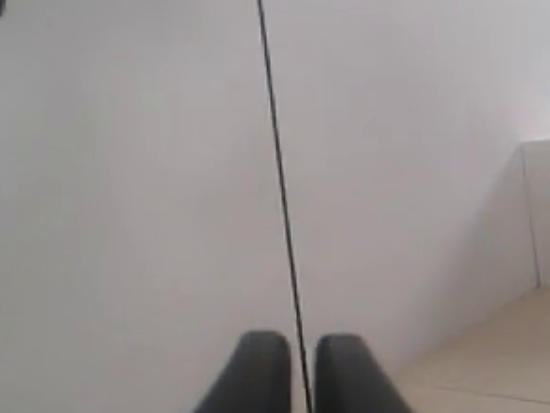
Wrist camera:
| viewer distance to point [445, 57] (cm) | 123.9 |
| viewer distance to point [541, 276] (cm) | 144.2 |
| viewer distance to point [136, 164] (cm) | 86.4 |
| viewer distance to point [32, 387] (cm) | 80.5 |
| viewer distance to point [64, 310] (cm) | 82.1 |
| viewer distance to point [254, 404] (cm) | 9.5 |
